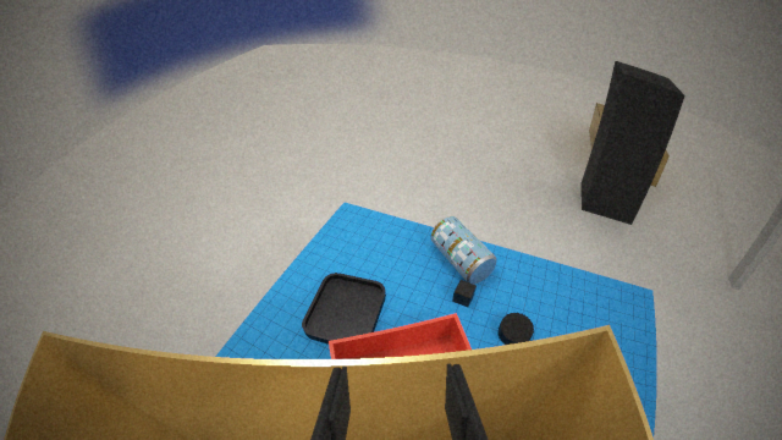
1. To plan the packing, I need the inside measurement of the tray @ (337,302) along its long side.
around 12 cm
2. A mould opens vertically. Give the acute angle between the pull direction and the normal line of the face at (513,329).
around 0°
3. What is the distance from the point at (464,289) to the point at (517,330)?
around 11 cm
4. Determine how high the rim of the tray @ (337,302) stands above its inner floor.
around 1 cm
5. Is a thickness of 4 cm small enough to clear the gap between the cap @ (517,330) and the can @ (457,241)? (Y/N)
Y
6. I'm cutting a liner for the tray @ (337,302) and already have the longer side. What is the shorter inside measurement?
around 10 cm
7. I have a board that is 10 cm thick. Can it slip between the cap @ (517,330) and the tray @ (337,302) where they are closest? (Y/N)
Y
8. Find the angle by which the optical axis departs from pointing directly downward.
around 48°
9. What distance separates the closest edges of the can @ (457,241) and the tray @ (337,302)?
around 12 cm
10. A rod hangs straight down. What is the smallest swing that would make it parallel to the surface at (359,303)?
around 90°
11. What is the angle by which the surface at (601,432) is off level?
around 90°
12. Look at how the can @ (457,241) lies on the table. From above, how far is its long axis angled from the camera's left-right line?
around 62°
